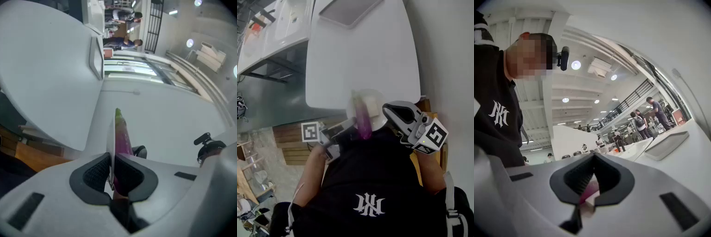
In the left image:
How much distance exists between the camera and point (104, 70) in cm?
173.1

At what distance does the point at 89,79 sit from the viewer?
15.42 inches

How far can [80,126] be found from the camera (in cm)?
32.6

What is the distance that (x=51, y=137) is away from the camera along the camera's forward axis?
0.140m

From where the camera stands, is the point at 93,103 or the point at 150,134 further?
the point at 150,134

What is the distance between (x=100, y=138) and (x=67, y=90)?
491 mm

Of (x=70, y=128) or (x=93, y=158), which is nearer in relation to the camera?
(x=93, y=158)

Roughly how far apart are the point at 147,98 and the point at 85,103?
31.72 inches

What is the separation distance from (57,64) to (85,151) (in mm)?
606

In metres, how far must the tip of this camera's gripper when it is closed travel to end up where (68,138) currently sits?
0.221

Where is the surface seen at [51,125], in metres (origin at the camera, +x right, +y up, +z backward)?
(-0.183, -0.021, -0.141)

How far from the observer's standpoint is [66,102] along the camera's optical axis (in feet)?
0.669

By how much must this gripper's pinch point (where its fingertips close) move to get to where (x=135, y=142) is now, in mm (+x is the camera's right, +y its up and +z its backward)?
(166, -165, -516)

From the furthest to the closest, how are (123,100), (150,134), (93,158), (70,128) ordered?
(123,100)
(150,134)
(70,128)
(93,158)

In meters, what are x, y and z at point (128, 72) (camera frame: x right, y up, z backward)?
(0.289, 1.270, -1.726)

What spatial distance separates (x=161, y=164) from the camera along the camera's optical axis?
0.066 metres

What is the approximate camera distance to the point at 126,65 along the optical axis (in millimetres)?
2071

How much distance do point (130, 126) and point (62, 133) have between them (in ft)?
1.941

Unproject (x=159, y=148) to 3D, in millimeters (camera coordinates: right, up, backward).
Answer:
(409, -287, -618)

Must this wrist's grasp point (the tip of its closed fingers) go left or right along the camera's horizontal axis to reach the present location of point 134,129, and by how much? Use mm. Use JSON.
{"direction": "right", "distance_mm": 166}

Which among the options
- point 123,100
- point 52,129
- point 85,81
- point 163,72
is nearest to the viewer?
point 52,129

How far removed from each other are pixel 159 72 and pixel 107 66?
1.754 metres

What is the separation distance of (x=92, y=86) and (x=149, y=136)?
67.7 cm

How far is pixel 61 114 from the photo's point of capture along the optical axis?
18.5cm

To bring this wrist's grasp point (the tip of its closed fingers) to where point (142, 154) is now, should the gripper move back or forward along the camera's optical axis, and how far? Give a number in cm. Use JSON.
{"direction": "forward", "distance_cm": 8.9}

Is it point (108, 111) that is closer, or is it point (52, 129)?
point (52, 129)

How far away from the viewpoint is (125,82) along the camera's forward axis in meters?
1.013
